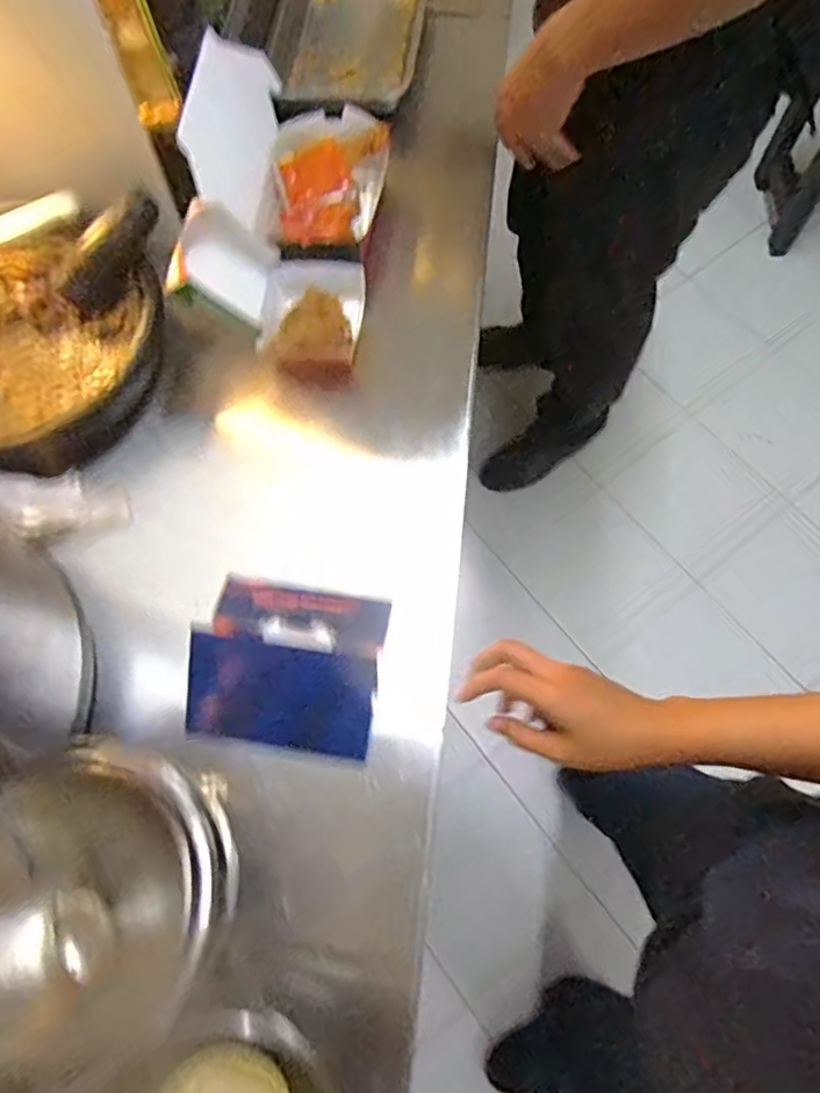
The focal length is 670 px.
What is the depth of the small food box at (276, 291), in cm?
73.5
